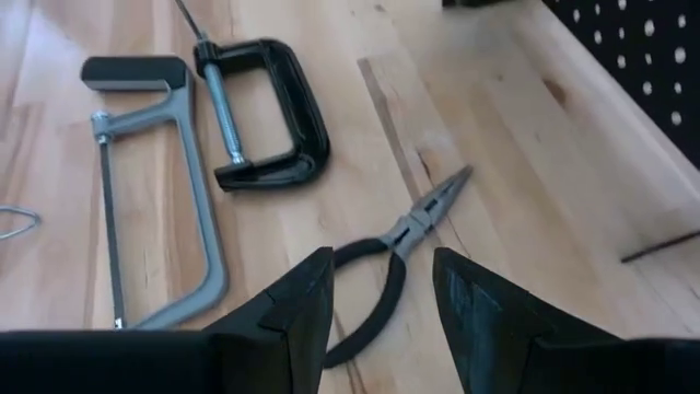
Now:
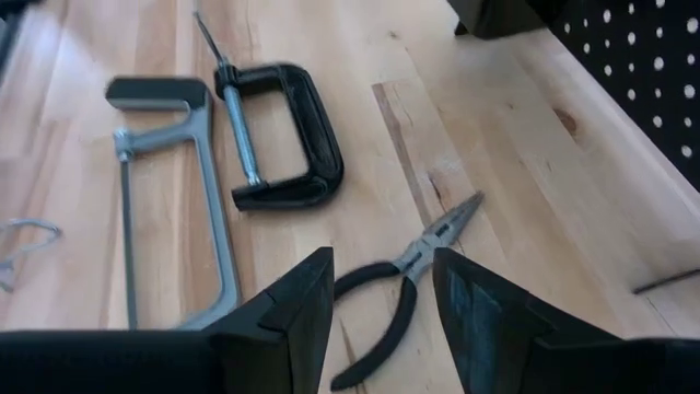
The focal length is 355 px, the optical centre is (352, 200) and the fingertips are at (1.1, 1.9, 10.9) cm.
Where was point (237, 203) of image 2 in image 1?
[221, 183]
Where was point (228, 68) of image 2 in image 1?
[208, 45]
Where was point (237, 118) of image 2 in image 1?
[219, 97]
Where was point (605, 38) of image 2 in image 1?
[595, 3]
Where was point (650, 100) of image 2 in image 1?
[640, 66]
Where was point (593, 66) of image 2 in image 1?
[582, 33]
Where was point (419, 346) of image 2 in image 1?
[409, 320]
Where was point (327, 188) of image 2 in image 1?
[313, 166]
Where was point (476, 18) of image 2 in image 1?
out of view
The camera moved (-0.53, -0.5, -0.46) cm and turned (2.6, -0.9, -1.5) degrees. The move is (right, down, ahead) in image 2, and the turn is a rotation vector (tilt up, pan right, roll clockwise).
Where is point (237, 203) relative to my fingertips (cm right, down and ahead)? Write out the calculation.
Match in image 1: (221, 183)
Lens distortion: small
Corrected for the turn = (221, 183) rotated by (-2.6, 0.9, 1.5) degrees = (228, 196)
Parallax in x = 228 − 237 = -9 px, too small to triangulate
Depth ≈ 24.6 cm
Right of the camera = (x − centre x) × depth ÷ focal length = (237 − 352) × 24.6 ÷ 355 = -8.0 cm
Down from the camera = (y − centre y) × depth ÷ focal length = (203 − 200) × 24.6 ÷ 355 = 0.2 cm
Offset = (right, down, depth) − fingertips = (-8.0, 0.2, 24.6) − (1.1, 1.9, 10.9) = (-9.1, -1.7, 13.7) cm
Would the fingertips close on that exact spot? no
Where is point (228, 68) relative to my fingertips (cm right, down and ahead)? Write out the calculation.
Match in image 1: (208, 45)
Lens distortion: small
Corrected for the turn = (208, 45) rotated by (-2.6, 0.9, 1.5) degrees = (221, 61)
Parallax in x = 221 − 228 = -7 px, too small to triangulate
Depth ≈ 30.4 cm
Right of the camera = (x − centre x) × depth ÷ focal length = (228 − 352) × 30.4 ÷ 355 = -10.6 cm
Down from the camera = (y − centre y) × depth ÷ focal length = (68 − 200) × 30.4 ÷ 355 = -11.3 cm
Offset = (right, down, depth) − fingertips = (-10.6, -11.3, 30.4) − (1.1, 1.9, 10.9) = (-11.7, -13.2, 19.5) cm
Would the fingertips close on that exact spot? no
